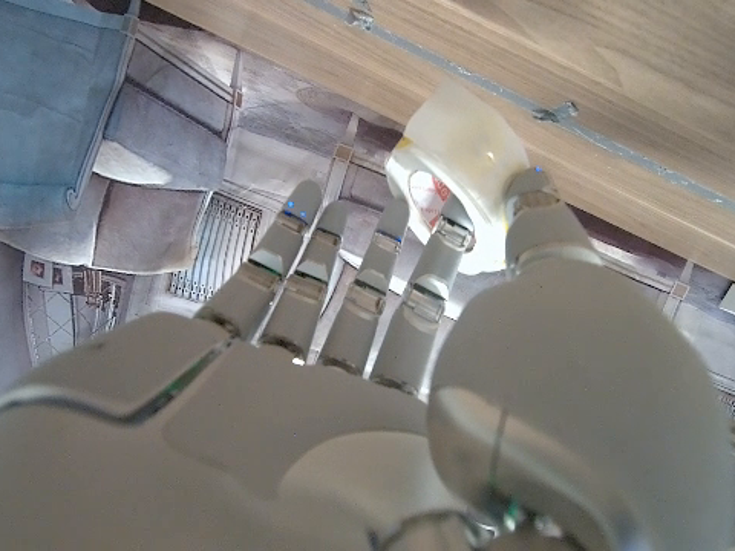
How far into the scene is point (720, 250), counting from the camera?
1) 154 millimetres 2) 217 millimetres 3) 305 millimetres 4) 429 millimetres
4) 429 millimetres
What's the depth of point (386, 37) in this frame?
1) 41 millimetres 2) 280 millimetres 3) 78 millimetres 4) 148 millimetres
2) 280 millimetres
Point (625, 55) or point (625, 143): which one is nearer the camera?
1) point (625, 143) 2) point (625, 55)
2) point (625, 55)
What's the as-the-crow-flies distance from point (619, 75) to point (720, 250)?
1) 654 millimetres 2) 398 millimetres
2) 398 millimetres
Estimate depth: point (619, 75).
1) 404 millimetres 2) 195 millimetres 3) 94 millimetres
2) 195 millimetres
